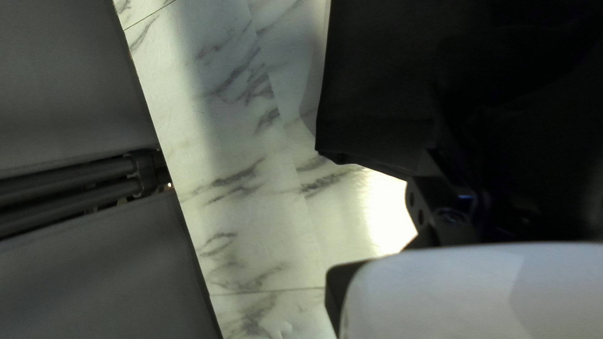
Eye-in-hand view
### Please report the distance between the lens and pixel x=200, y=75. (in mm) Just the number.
338

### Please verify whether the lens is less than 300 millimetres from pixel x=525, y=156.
Yep.

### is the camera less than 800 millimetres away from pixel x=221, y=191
Yep.

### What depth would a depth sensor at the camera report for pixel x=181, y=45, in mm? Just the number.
340

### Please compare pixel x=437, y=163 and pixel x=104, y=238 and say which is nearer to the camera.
pixel x=437, y=163

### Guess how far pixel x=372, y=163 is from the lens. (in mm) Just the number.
283

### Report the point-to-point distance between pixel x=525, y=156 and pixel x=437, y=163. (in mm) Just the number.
29

